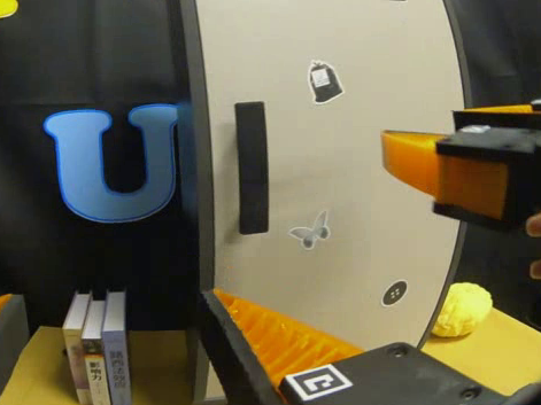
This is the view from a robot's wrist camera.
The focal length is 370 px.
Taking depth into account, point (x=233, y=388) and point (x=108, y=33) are 0.843m apart.
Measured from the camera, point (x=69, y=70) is 0.669m away.
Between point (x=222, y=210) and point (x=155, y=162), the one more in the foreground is point (x=222, y=210).
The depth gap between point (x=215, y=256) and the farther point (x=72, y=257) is 0.360m.
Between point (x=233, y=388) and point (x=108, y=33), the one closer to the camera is point (x=233, y=388).
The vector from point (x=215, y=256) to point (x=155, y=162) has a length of 0.457m.
